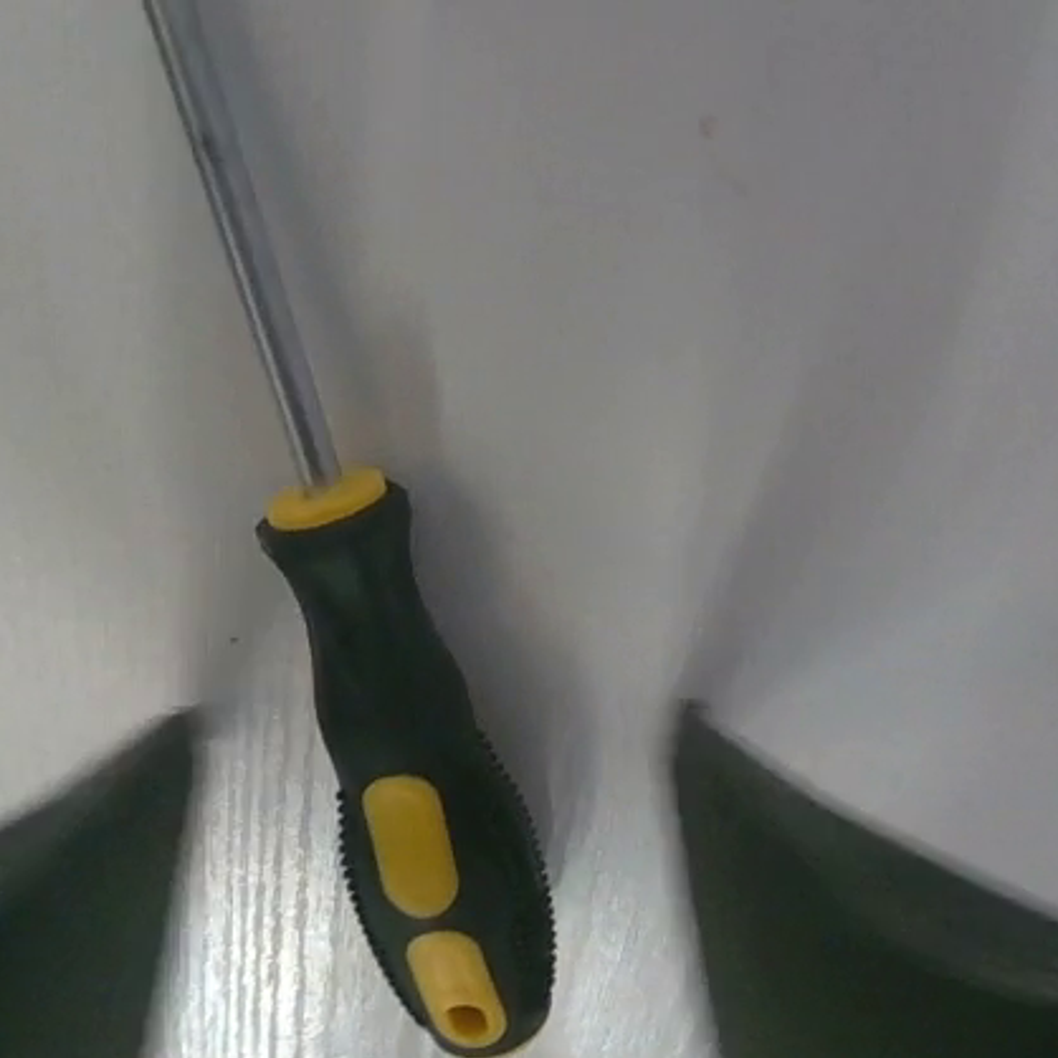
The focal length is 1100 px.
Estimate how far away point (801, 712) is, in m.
0.146
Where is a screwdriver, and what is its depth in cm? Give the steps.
Position in the image: (439, 849)
Endpoints: (217, 80), (495, 1054)
Size in pixels = √((495 - 217)² + (1054 - 80)²) = 1013 px
True size ≈ 12.7 cm
Depth = focal length · true size / size in pixels = 1100 · 12.7 / 1013 = 13.8 cm
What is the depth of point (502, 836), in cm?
14.3
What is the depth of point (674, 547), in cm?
13.5
